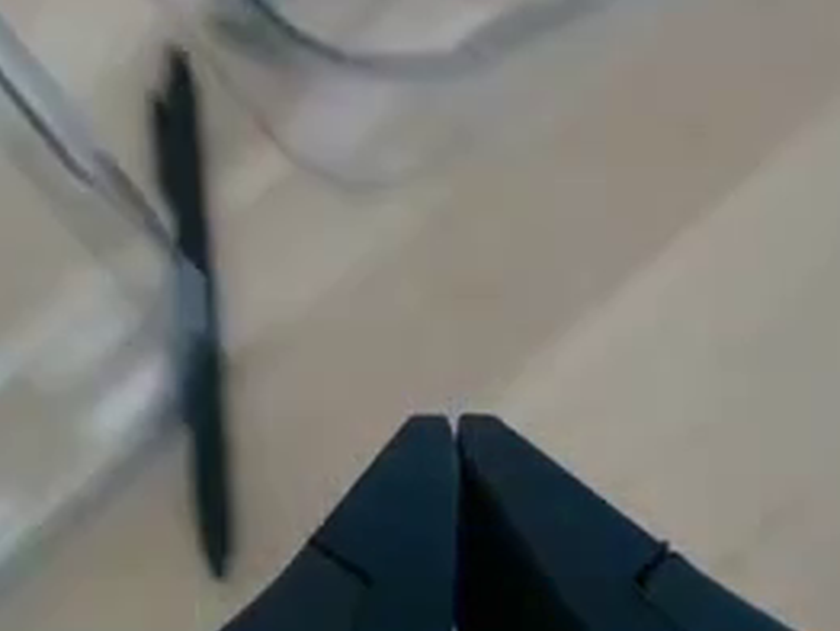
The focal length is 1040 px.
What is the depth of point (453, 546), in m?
0.076
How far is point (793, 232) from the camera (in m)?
0.299
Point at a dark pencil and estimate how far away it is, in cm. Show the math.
Location: (174, 107)
Endpoints: (168, 53), (227, 568)
Apparent size = sqrt((227 - 168)^2 + (568 - 53)^2) = 518 px
Real size: about 14.5 cm
Distance from the camera = focal length * real size / apparent size = 1040 * 14.5 / 518 = 29.1 cm
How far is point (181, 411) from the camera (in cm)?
27.7
